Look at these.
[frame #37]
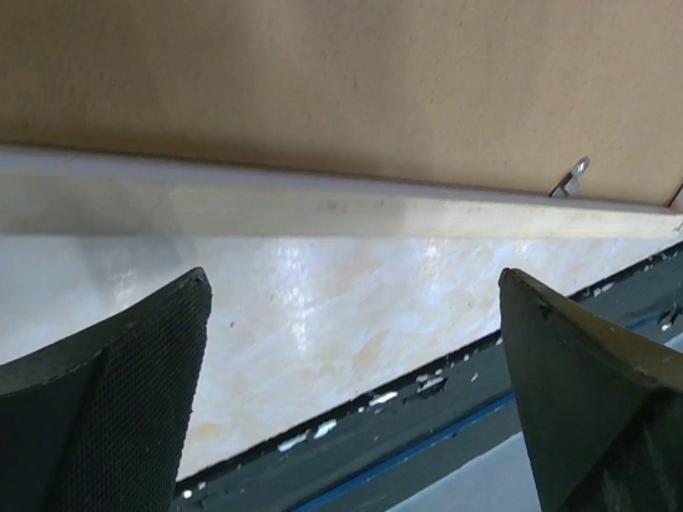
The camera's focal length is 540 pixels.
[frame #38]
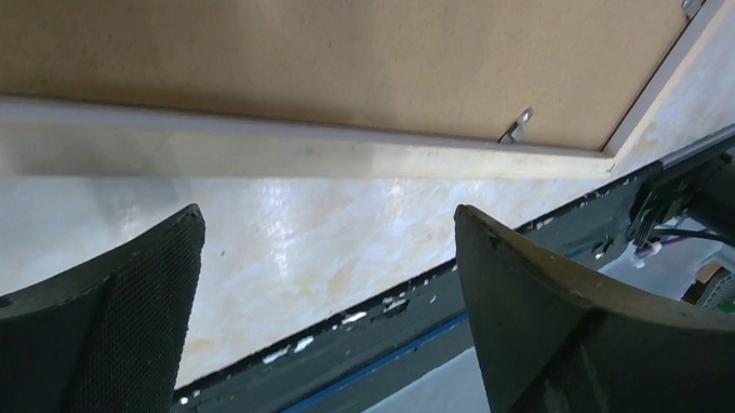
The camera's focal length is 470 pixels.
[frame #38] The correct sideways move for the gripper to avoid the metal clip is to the left.
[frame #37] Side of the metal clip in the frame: right.
